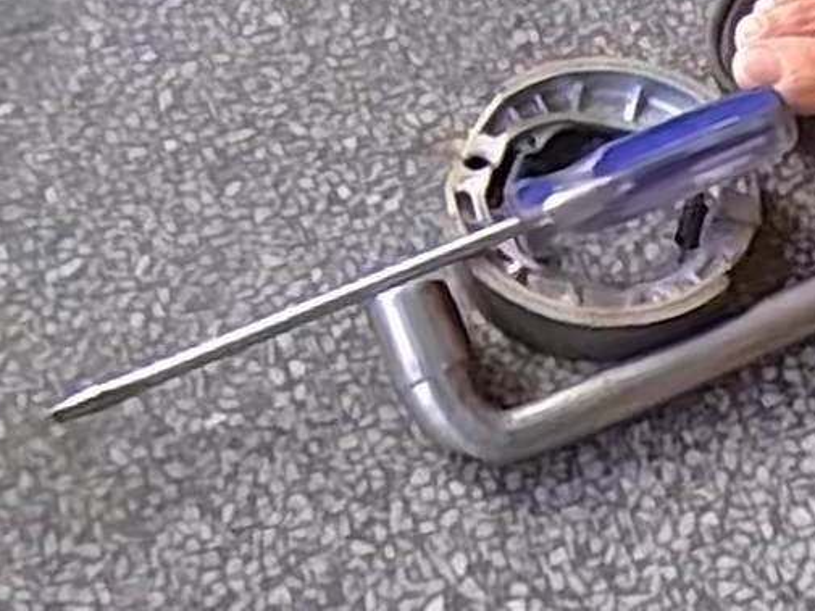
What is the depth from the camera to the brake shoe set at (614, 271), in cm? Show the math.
Edges: (445, 208), (763, 208)
Physical size across the line of sight ≈ 10.4 cm
Size in the image = 763 - 445 = 318 px
Focal length ≈ 1270 px
Depth = focal length · physical size / size in the image = 1270 · 10.4 / 318 = 41.5 cm
